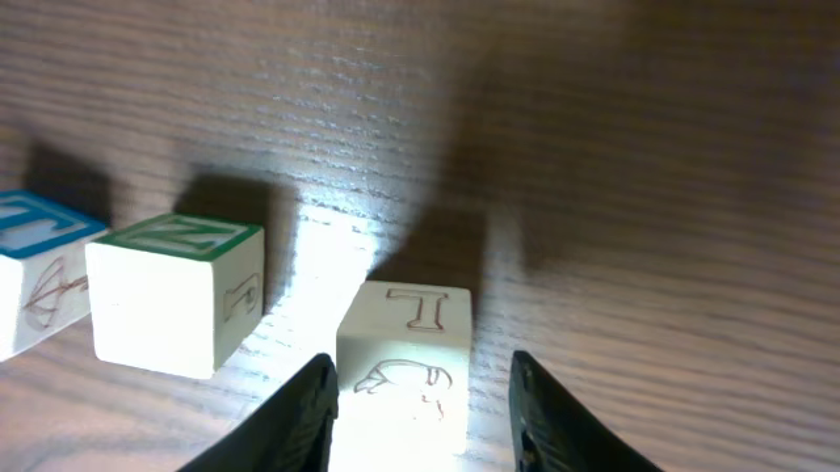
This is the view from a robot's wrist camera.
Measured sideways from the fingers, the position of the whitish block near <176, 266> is 2 inches left.
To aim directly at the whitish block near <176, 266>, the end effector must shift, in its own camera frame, up.
